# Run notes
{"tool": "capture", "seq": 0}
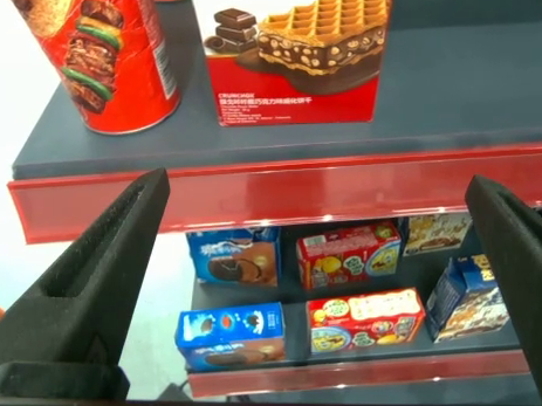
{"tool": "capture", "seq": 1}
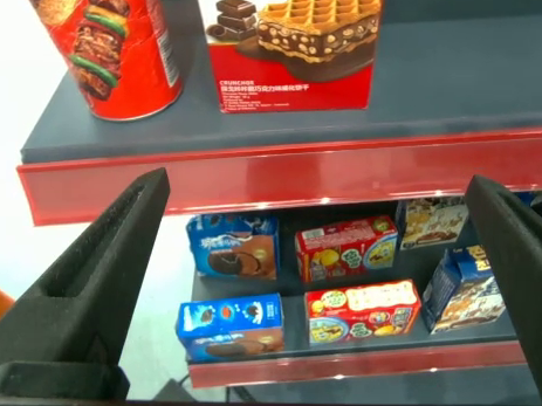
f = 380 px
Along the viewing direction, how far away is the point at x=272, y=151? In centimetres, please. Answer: 23.8
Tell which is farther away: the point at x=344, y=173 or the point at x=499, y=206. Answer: point at x=344, y=173
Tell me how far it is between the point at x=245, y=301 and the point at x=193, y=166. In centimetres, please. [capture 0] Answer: 41.3
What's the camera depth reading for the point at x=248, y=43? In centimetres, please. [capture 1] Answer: 22.3
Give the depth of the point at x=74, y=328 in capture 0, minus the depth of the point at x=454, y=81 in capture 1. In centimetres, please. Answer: -19.0
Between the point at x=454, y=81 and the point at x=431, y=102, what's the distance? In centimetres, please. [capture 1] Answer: 3.3
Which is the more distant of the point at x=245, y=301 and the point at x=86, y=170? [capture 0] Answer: point at x=245, y=301
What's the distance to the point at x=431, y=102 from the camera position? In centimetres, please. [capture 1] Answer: 25.0
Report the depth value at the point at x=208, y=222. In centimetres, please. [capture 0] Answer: 24.6
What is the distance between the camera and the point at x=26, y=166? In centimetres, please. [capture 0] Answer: 24.3
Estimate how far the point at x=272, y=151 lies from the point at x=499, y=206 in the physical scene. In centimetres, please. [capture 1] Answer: 15.1
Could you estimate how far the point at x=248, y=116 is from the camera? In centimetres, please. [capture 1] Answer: 25.8
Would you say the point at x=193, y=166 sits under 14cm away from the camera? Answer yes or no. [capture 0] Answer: No
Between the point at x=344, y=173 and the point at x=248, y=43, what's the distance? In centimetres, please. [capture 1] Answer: 9.7
